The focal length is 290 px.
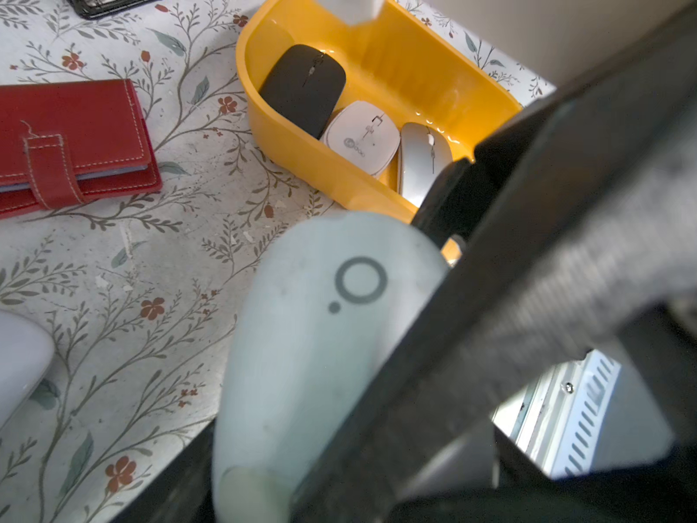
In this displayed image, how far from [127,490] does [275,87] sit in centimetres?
26.9

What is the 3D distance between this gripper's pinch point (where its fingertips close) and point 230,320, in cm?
13.6

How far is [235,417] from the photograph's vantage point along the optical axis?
6.0 centimetres

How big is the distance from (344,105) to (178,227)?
0.18 metres

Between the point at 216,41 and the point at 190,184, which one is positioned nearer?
the point at 190,184

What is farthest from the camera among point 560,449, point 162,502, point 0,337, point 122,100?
point 560,449

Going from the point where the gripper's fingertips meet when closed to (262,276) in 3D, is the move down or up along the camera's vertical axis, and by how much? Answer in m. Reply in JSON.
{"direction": "up", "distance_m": 0.047}

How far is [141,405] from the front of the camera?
0.575ft

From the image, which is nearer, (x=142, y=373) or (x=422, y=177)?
(x=142, y=373)

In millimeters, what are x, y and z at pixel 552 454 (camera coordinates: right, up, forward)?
(182, -161, 264)

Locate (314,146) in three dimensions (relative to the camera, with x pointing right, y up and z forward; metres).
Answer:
(-0.022, 0.068, 0.185)

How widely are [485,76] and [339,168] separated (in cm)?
17.7

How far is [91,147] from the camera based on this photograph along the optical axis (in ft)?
0.60

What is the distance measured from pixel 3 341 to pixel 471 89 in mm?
372

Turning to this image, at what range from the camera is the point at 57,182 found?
6.74 inches

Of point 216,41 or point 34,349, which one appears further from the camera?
point 216,41

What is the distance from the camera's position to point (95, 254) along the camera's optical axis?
186 millimetres

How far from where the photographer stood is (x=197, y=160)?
22.3cm

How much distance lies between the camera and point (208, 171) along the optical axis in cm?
22.4

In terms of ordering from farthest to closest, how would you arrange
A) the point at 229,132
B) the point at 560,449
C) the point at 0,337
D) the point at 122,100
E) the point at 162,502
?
the point at 560,449
the point at 229,132
the point at 122,100
the point at 0,337
the point at 162,502

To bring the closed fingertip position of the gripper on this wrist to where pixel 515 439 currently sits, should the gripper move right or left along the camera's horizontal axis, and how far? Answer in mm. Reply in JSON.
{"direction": "right", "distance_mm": 147}

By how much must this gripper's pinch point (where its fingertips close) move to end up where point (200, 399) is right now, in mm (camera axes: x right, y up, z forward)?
(-94, -32, 91)

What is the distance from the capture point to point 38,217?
0.18 meters

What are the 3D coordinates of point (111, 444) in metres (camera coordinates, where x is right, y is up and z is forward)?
(-0.136, -0.098, 0.166)

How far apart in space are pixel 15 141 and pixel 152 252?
3.56 inches

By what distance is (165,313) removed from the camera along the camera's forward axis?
0.19 m

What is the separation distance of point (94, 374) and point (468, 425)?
0.714ft
